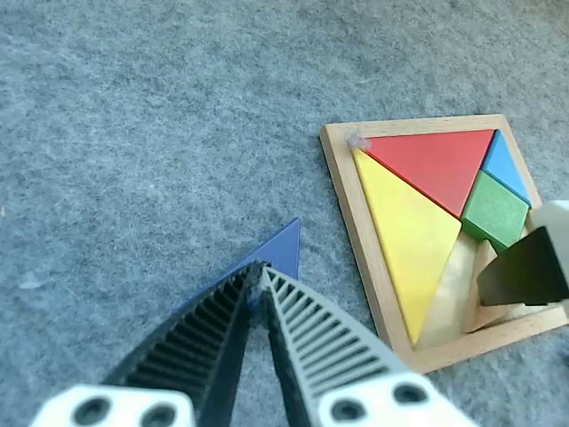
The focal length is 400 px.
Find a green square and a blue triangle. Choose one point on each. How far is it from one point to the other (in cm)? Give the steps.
Green square: pixel (494, 213), depth ~ 19.9 cm
Blue triangle: pixel (499, 165), depth ~ 21.2 cm
Offset in the image plane ~ 2.7 cm
Depth offset = 21.2 - 19.9 = 1.3 cm
Total distance = sqrt(offset in the image plane**2 + depth offset**2) = sqrt(2.7**2 + 1.3**2) = 3.0 cm
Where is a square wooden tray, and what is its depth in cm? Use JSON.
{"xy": [473, 344], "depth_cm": 17.7}
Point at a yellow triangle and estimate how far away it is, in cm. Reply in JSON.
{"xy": [418, 233], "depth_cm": 18.4}
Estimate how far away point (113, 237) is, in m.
0.154
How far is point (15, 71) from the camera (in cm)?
16.5
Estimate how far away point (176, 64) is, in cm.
19.0
